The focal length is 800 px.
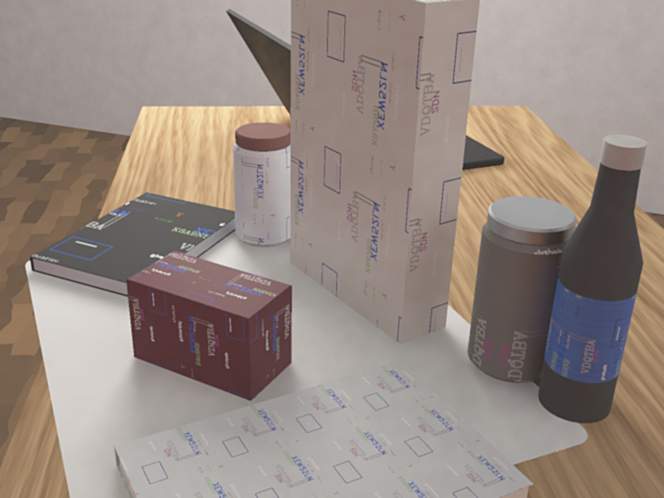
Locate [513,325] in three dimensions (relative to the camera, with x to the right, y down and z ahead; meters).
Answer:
(0.152, 0.064, 0.667)

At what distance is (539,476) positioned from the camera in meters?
0.593

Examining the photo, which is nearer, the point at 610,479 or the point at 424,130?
the point at 610,479

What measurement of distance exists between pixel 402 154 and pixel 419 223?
0.064m

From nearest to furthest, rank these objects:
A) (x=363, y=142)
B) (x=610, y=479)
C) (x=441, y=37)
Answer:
(x=610, y=479) → (x=441, y=37) → (x=363, y=142)

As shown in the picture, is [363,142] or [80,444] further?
[363,142]

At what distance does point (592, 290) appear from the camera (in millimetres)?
598

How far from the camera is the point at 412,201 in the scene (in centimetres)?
68.4

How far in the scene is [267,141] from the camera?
34.15 inches

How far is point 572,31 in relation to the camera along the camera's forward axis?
2716mm

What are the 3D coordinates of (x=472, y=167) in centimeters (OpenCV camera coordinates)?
(20.8, -12.1, 117.7)

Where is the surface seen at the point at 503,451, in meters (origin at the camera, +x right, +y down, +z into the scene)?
(0.133, 0.157, 0.616)

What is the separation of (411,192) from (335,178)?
0.376 ft

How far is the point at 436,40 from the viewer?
631 millimetres

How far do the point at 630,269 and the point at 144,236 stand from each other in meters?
0.536

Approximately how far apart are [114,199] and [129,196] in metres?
0.021

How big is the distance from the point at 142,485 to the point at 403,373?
23.7 cm

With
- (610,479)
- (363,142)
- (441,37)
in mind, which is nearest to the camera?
(610,479)

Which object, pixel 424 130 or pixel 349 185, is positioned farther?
pixel 349 185

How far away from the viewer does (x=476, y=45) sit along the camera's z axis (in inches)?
111.87

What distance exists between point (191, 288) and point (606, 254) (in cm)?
33.3

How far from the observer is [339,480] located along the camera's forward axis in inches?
21.88

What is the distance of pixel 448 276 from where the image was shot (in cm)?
75.0
